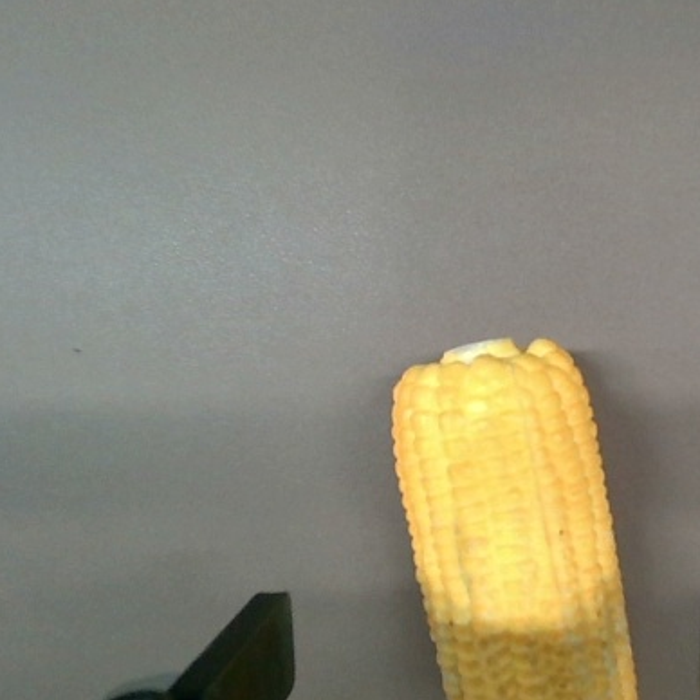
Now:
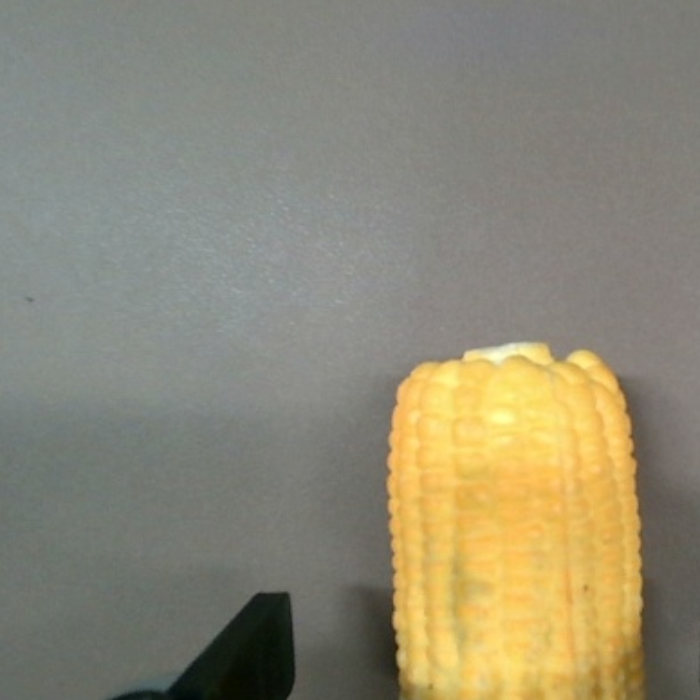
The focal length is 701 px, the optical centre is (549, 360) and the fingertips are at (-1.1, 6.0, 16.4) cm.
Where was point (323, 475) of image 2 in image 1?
[343, 465]
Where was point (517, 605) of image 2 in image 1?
[508, 552]
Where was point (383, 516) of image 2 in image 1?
[396, 494]
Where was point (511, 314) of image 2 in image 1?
[483, 312]
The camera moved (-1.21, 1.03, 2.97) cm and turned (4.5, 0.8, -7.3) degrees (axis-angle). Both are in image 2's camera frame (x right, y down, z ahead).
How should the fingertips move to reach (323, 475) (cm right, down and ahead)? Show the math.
In image 1: (343, 465)
Lens distortion: small
Without the rotation = (343, 465) rotated by (-4.5, -0.8, 7.3) degrees = (314, 494)
Disparity in y = 494 - 475 = 19 px
Pixels from centre = 494 - 360 = 134 px
Depth = (focal length * move down - pixels from centre * move ahead) / disparity = (701 * 1.03 - 134 * 2.97) / 19 = (722.03 - 397.98) / 19 = 324.05 / 19 = 17.1 cm
Right of the camera = (x - centre x) * depth / focal length = (323 - 549) * 17.1 / 701 = -5.5 cm
Down from the camera = (y - centre y) * depth / focal length = (475 - 360) * 17.1 / 701 = 2.8 cm
From the fingertips = (right, down, depth) - fingertips = (-5.5, 2.8, 17.1) - (-1.1, 6.0, 16.4) = (-4.4, -3.2, 0.7) cm
Would closing now pinch that exact spot? no
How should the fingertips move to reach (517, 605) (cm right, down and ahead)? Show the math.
In image 1: (508, 552)
Lens distortion: small
Without the rotation = (508, 552) rotated by (-4.5, -0.8, 7.3) degrees = (469, 605)
Disparity in x = 469 - 517 = -48 px
Pixels from centre = 469 - 549 = -80 px
Depth = (focal length * move right - pixels from centre * move ahead) / disparity = (701 * (-1.21) - (-80) * 2.97) / (-48) = (-848.21 - (-237.6)) / (-48) = -610.61 / (-48) = 12.7 cm
Right of the camera = (x - centre x) * depth / focal length = (517 - 549) * 12.7 / 701 = -0.6 cm
Down from the camera = (y - centre y) * depth / focal length = (605 - 360) * 12.7 / 701 = 4.4 cm
From the fingertips = (right, down, depth) - fingertips = (-0.6, 4.4, 12.7) - (-1.1, 6.0, 16.4) = (0.5, -1.6, -3.7) cm
Would closing now pinch that exact spot? no
